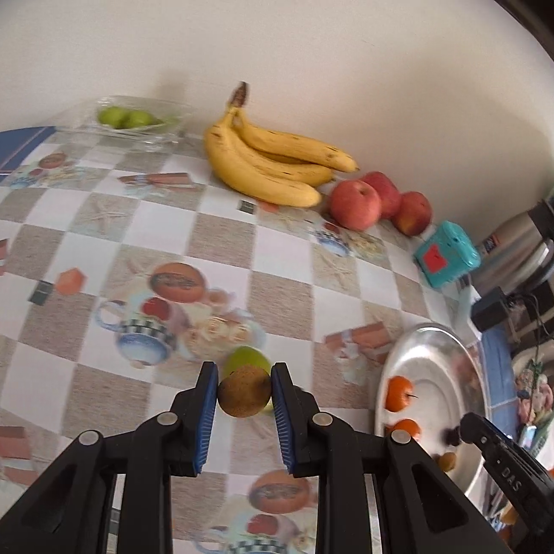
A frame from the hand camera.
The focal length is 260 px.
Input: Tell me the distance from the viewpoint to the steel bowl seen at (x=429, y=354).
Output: The steel bowl seen at (x=429, y=354) sits about 26.6cm away.
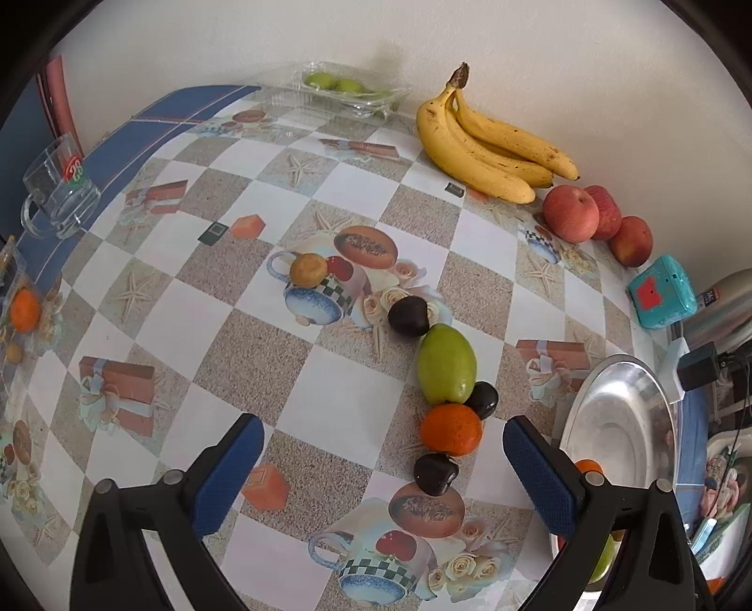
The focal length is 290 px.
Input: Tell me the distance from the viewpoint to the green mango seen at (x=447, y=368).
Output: The green mango seen at (x=447, y=368) sits about 16.8cm away.
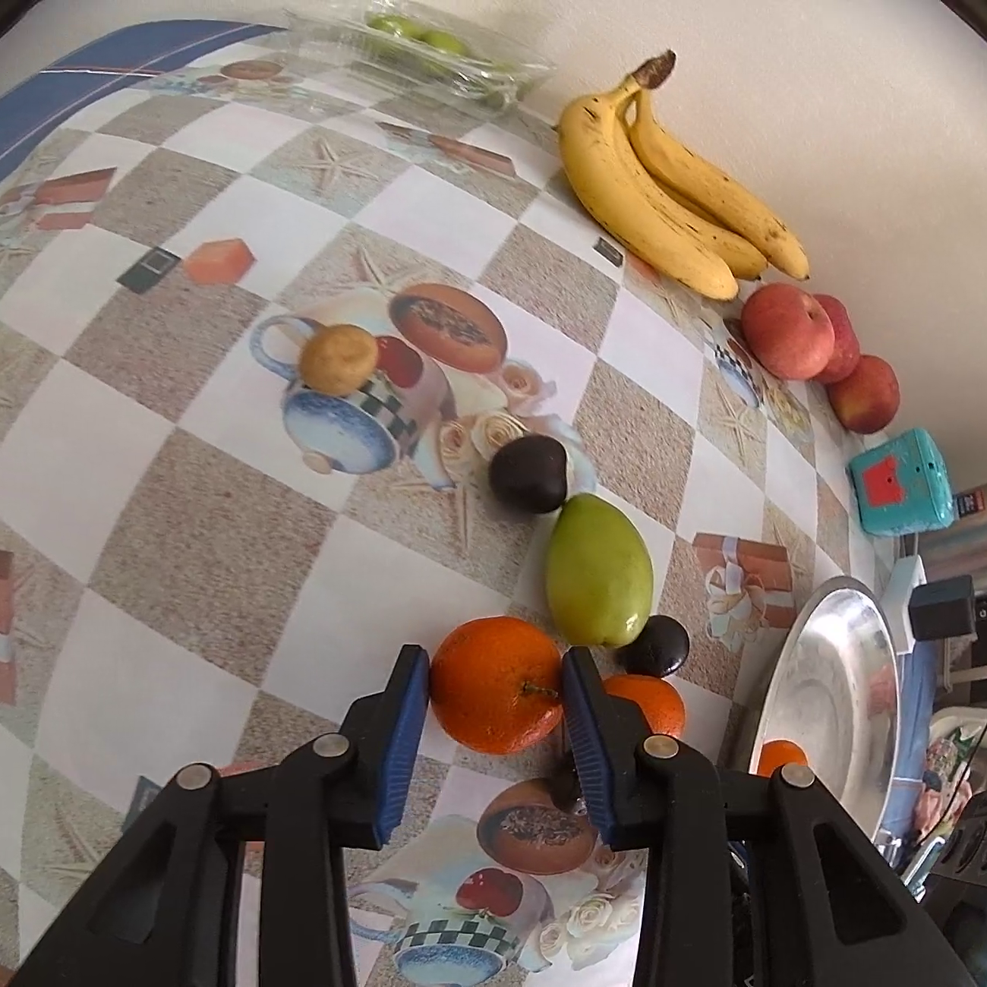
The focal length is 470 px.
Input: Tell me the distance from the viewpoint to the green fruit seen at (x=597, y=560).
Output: The green fruit seen at (x=597, y=560) sits about 14.6cm away.
